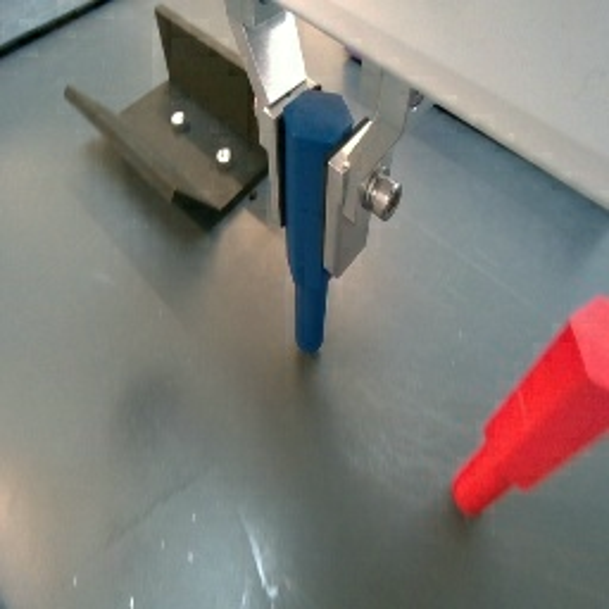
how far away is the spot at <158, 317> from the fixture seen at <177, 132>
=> Just about 4.8 inches.
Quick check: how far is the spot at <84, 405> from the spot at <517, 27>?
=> Best guess: 8.2 inches.
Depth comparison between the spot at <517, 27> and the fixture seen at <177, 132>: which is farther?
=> That's the fixture seen at <177, 132>.
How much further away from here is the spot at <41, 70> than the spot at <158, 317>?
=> About 4.5 inches.
